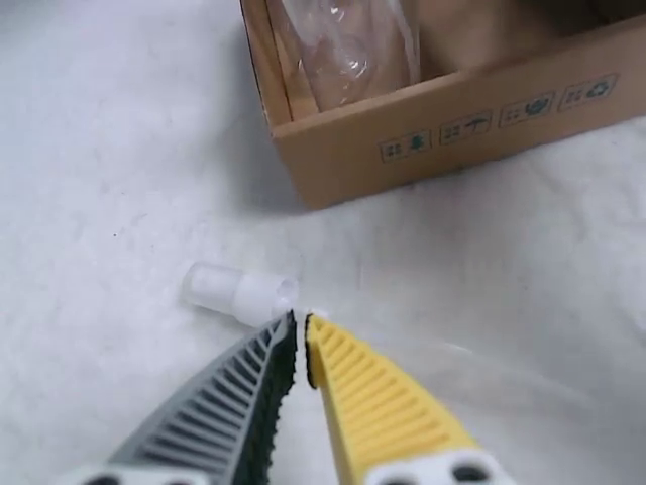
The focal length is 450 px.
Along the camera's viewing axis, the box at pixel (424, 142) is 172 mm out.
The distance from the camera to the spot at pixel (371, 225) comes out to 192 mm.
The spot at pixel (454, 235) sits 183 mm from the camera.
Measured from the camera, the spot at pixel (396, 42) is 230 mm away.
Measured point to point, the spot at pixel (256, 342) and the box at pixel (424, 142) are 101 mm apart.
